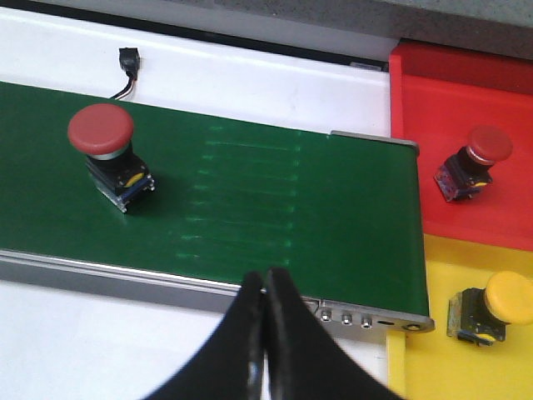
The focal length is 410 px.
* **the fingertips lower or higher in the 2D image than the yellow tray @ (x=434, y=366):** Higher
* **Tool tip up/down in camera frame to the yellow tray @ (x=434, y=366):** Down
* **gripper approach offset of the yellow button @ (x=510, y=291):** 14.8 centimetres
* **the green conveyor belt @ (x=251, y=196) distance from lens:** 31.9 centimetres
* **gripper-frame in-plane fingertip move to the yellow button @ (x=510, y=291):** Right 16.7 centimetres, then down 9.6 centimetres
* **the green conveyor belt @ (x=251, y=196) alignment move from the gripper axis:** Left 1.5 centimetres, then down 4.6 centimetres
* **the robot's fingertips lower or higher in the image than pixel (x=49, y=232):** Lower
